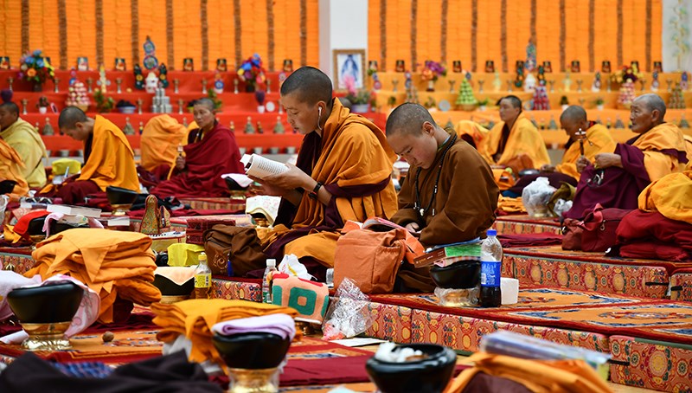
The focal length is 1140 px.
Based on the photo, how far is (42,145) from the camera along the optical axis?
1245 centimetres

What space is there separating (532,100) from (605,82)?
1.91 metres

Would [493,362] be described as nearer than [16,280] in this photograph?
Yes

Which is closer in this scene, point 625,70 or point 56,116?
point 56,116

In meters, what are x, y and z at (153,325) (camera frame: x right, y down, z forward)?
(-0.81, 0.54, 4.79)

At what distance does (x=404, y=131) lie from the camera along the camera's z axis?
17.8 feet

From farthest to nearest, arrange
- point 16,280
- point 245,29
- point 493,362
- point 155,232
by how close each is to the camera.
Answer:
point 245,29
point 155,232
point 16,280
point 493,362

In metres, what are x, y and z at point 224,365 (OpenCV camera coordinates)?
(-0.35, 0.49, 3.27)

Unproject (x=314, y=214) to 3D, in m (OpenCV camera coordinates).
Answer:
(-0.18, 0.10, 6.31)

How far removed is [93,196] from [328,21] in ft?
24.7

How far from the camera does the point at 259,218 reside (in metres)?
7.73

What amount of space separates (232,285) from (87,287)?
5.23ft

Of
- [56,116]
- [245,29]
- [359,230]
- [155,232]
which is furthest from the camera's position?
[245,29]

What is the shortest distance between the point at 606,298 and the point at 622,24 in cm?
1484

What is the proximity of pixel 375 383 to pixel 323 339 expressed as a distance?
7.49 ft

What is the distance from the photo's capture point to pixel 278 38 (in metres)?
17.9

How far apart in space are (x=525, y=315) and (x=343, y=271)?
43.0 inches

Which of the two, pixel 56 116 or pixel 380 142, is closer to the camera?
pixel 380 142

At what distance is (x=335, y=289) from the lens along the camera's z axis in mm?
5473

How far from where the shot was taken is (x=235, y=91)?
16.0 m

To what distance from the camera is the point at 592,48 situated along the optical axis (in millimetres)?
19344

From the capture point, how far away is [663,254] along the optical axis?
6.70 meters

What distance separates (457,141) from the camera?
5.56 m
